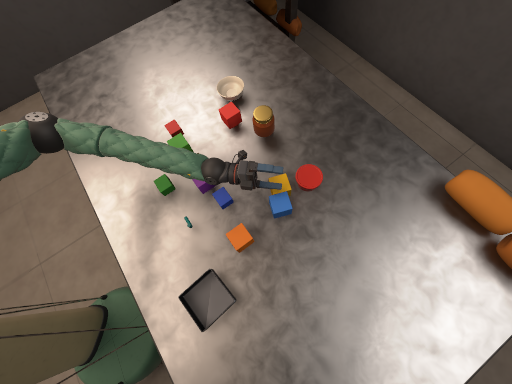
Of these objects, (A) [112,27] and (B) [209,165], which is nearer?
(B) [209,165]

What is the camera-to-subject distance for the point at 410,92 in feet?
6.54

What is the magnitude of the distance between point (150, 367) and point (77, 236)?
1.10 meters

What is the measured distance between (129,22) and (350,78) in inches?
88.39

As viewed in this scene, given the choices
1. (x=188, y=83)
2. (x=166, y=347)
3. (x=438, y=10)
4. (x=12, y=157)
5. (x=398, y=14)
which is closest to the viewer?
(x=12, y=157)

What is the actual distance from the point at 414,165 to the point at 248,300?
75.8cm

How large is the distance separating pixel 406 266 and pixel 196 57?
124.7 cm

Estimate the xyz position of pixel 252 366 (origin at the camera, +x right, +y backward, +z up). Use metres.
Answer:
(-0.010, -0.679, -0.504)

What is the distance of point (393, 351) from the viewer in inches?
26.23

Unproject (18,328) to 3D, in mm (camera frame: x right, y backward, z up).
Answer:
(-892, -883, -513)

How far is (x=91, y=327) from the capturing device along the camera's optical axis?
1.23 m

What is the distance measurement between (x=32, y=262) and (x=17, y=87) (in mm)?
1711

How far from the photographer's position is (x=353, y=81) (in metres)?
2.10

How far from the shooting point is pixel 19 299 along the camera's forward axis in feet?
5.37

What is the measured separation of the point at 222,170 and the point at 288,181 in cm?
23.2

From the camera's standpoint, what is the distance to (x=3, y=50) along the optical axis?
6.533 feet

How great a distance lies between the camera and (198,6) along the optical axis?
129.3 centimetres

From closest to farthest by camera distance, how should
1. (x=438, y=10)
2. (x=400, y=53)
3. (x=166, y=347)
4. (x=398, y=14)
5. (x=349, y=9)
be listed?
(x=166, y=347)
(x=438, y=10)
(x=398, y=14)
(x=400, y=53)
(x=349, y=9)

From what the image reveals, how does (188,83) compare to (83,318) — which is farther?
(83,318)

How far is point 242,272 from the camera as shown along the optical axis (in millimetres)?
774

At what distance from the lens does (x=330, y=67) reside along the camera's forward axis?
2.17 metres

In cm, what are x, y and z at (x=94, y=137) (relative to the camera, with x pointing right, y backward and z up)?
(-46.6, -67.9, 15.7)

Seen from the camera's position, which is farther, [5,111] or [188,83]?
[5,111]
